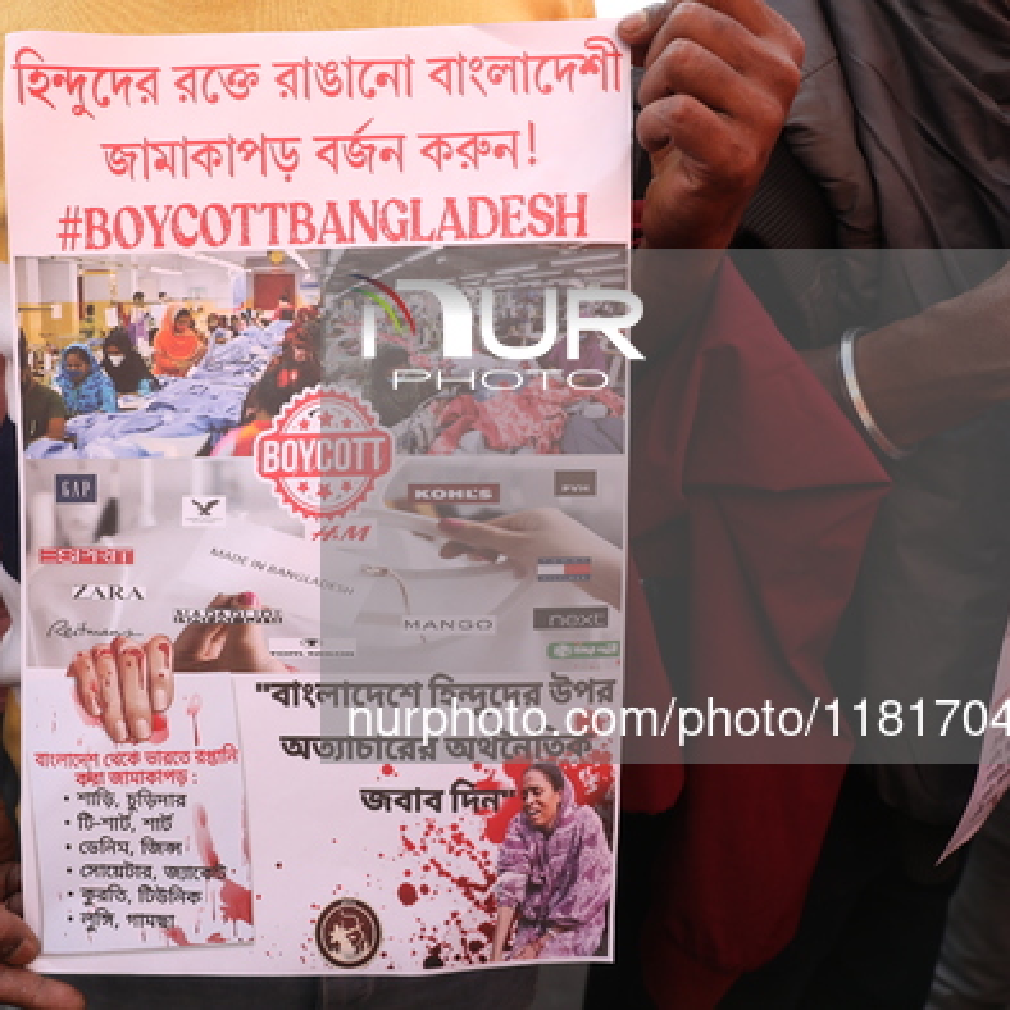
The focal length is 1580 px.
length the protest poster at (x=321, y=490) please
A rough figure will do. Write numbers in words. Forty-seven centimetres
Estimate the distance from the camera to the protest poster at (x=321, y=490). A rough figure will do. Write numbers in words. Eighty centimetres
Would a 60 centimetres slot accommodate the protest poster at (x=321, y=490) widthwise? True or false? True
